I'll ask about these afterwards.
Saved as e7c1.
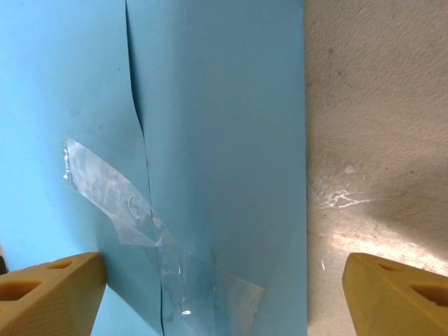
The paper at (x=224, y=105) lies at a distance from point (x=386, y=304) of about 8.3 cm.
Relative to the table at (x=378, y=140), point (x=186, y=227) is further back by 2.3 cm.
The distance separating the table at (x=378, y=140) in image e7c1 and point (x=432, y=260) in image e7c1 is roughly 4.8 cm.
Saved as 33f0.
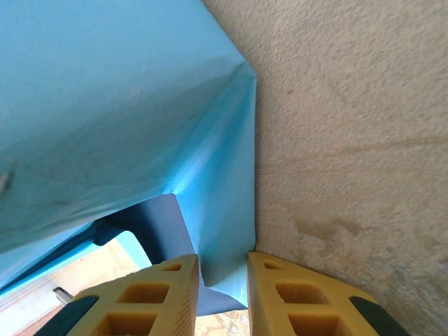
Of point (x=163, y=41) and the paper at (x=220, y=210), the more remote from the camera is the paper at (x=220, y=210).
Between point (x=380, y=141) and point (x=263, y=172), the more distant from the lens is point (x=263, y=172).
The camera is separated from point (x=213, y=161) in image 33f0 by 7.7 cm.
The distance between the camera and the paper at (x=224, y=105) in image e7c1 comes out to 11.0 cm.
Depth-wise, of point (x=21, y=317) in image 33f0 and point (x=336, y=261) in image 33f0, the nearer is point (x=336, y=261) in image 33f0.
